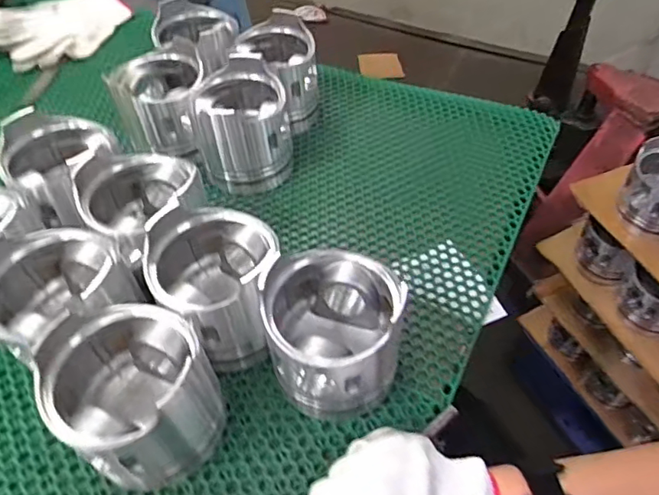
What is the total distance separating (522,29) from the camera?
159.5 cm

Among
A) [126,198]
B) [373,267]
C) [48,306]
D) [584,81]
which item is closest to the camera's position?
[373,267]

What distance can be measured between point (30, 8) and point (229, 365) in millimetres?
699

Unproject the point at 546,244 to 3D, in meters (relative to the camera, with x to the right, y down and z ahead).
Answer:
(0.374, -0.005, 0.893)

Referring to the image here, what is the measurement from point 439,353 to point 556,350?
62.8 centimetres

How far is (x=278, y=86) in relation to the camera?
57.4cm

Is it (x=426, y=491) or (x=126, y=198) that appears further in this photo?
(x=126, y=198)

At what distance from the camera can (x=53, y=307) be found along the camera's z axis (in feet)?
1.546

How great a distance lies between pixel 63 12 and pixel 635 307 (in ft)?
3.156

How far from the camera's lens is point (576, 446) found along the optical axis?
0.991 metres

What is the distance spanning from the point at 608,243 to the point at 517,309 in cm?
50.8

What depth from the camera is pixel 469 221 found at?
564mm

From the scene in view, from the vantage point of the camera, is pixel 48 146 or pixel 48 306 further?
pixel 48 146

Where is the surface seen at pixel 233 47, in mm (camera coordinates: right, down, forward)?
(-115, -240, 650)

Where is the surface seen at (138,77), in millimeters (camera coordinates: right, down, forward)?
(-218, -195, 626)

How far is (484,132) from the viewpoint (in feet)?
2.141

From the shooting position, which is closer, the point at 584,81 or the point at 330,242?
the point at 330,242

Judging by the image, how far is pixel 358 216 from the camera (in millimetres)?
575

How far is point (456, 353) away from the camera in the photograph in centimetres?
46.5

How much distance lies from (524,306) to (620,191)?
51.7 centimetres

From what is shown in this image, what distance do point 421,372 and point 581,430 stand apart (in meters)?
0.706

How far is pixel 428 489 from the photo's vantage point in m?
0.339

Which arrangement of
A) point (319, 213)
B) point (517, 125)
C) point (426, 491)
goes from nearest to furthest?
point (426, 491)
point (319, 213)
point (517, 125)
